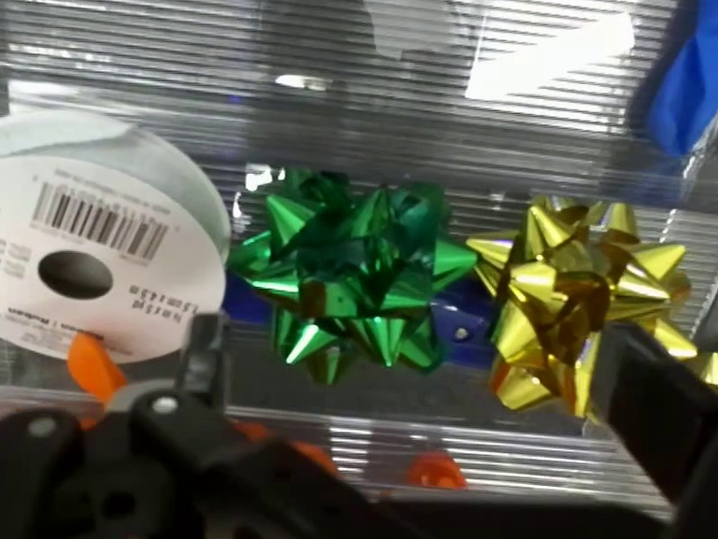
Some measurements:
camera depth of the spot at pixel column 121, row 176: 158mm
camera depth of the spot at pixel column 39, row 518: 85mm
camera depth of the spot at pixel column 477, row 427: 222mm
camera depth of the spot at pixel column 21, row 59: 213mm
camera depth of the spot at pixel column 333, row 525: 82mm
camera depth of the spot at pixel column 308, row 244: 185mm
